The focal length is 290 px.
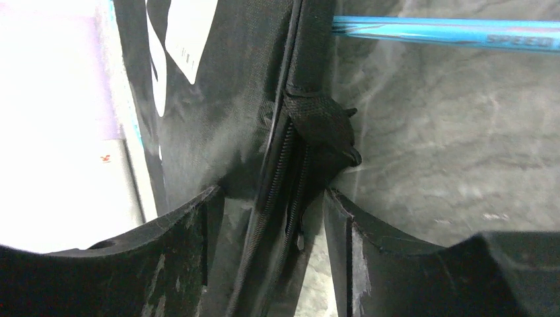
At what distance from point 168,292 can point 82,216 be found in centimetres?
75.1

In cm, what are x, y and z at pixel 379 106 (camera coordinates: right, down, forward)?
(4.0, -2.1, 12.0)

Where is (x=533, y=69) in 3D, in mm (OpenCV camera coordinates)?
(70, -25, 80)

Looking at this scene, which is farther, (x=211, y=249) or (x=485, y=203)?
(x=211, y=249)

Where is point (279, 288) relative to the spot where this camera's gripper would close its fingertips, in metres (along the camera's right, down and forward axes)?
(0.002, 0.061, 0.024)

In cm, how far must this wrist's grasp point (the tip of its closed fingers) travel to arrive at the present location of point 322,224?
3.6

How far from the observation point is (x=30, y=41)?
0.613m

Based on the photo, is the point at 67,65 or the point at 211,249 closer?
the point at 211,249

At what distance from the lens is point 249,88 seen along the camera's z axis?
0.121 m

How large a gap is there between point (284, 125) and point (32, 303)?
3.39 inches

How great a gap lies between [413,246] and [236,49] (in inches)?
4.05

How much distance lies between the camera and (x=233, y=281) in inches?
5.96

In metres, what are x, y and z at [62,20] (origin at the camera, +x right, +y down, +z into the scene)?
(-0.507, -0.312, 0.645)

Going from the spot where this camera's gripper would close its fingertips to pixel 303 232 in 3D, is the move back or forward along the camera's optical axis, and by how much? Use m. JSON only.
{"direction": "forward", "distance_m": 0.025}

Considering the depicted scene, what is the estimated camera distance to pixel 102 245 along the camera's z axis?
0.256 feet

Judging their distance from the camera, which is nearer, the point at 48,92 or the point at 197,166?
the point at 197,166

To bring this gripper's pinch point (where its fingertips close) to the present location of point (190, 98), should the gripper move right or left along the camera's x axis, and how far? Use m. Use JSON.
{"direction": "left", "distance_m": 0.048}

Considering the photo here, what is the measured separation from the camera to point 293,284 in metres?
0.187

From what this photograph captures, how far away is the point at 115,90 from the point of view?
61.0 cm

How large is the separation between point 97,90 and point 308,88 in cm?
75.2

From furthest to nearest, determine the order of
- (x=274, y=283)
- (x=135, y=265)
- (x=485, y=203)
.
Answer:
(x=274, y=283) → (x=485, y=203) → (x=135, y=265)

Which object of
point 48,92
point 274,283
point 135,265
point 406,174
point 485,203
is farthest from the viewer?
point 48,92

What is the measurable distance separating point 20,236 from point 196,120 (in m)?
0.708

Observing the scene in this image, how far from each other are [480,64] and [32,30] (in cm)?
84.1

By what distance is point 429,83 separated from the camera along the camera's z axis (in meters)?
0.102

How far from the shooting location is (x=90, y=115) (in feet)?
2.224

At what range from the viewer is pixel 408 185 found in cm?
11.7
